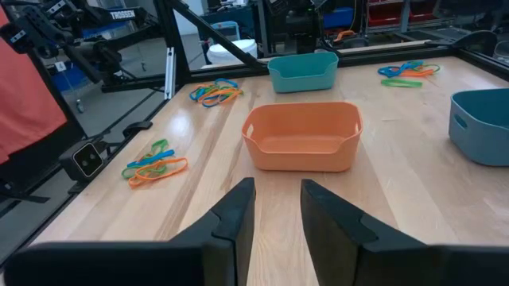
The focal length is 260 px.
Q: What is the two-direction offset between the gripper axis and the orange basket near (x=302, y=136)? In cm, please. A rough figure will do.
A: right: 6 centimeters, down: 8 centimeters
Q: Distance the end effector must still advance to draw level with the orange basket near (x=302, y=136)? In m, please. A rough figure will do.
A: 0.29 meters
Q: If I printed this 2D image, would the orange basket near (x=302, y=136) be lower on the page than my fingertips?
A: no
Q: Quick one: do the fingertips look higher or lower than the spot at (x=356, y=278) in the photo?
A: higher
